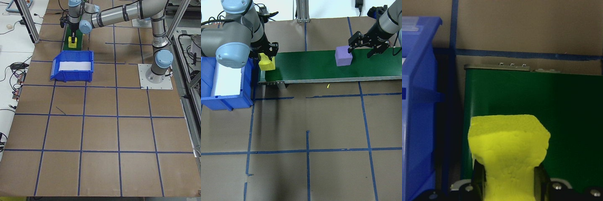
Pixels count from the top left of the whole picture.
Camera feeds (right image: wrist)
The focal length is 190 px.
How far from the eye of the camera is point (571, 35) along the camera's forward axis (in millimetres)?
312

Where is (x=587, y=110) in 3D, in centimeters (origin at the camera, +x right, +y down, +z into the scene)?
(10.2, 1.2, 24.1)

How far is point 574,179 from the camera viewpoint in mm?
237

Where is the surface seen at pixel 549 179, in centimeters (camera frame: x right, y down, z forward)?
(3.1, 5.2, 13.0)

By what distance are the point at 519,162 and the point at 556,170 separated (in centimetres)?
11.4

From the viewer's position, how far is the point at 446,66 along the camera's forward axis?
30.1 centimetres

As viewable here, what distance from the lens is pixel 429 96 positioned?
22.8cm

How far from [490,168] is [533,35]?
23.3cm

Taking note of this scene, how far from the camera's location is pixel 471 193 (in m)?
0.110

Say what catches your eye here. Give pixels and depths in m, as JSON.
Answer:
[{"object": "block", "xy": [507, 154], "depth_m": 0.142}]

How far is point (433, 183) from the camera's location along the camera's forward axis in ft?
0.898

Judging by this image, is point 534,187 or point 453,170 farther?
point 453,170

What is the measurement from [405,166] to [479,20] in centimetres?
23.7

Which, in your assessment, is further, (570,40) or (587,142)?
(570,40)

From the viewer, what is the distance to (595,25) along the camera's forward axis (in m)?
0.314

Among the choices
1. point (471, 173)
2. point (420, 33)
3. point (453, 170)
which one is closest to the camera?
point (471, 173)

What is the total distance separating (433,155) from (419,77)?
134 millimetres

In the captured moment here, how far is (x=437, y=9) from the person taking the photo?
11.90 inches
